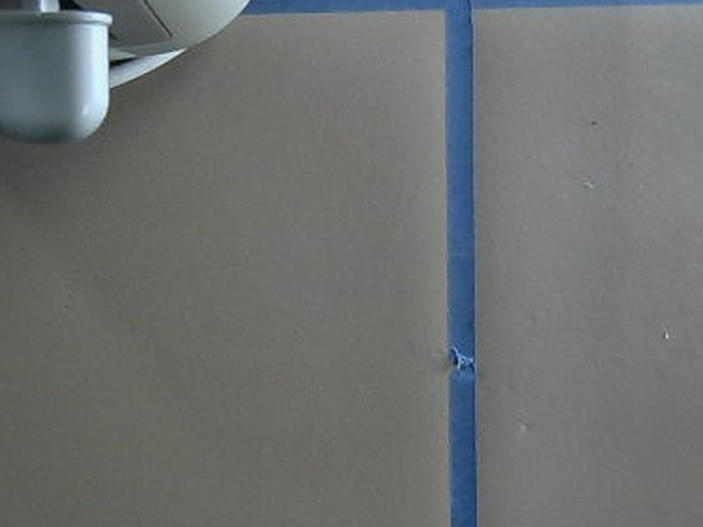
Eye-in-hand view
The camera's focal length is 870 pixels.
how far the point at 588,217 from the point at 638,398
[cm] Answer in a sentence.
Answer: A string stretched from the point at 588,217 to the point at 638,398 would measure 7.2 centimeters.
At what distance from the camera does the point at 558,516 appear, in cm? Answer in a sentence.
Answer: The point at 558,516 appears at a camera distance of 33.8 centimeters.
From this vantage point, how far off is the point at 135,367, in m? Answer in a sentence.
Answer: The point at 135,367 appears at a camera distance of 0.321 meters.
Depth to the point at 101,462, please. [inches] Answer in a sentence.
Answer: Measured from the camera, the point at 101,462 is 12.7 inches away.
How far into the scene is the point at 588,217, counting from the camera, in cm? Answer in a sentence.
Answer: From the lens, the point at 588,217 is about 32.9 centimeters away.
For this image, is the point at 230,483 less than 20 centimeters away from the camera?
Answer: Nope.
